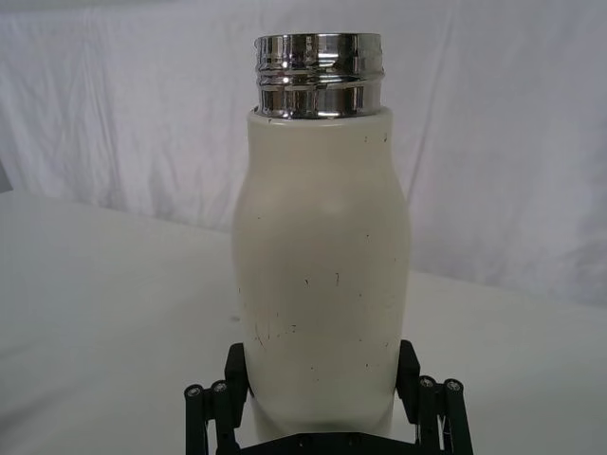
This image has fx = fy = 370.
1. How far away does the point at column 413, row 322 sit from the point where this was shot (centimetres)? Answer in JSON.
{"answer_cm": 35.4}
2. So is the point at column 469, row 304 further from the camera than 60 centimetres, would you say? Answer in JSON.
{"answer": false}
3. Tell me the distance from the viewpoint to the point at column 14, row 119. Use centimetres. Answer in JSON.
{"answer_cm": 73.2}
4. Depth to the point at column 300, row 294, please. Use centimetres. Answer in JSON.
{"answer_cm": 11.9}
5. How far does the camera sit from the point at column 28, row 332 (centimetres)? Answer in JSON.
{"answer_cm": 34.0}
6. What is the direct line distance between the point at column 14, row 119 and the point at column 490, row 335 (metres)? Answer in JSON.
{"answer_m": 0.900}
